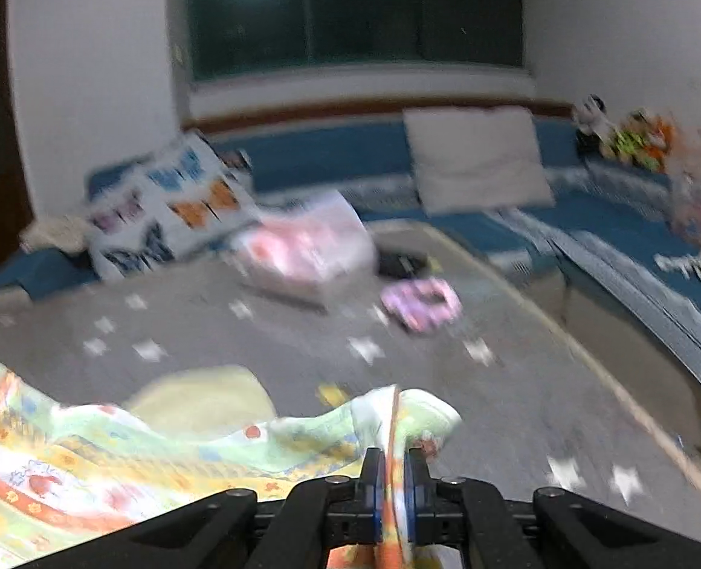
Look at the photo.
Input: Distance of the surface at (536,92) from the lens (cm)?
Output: 257.7 centimeters
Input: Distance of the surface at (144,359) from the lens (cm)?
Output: 36.6 centimeters
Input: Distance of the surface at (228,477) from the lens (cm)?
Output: 21.3 centimeters
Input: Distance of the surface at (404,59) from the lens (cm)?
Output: 253.7 centimeters
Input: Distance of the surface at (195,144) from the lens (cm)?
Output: 163.7 centimeters
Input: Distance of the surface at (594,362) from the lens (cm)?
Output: 30.0 centimeters
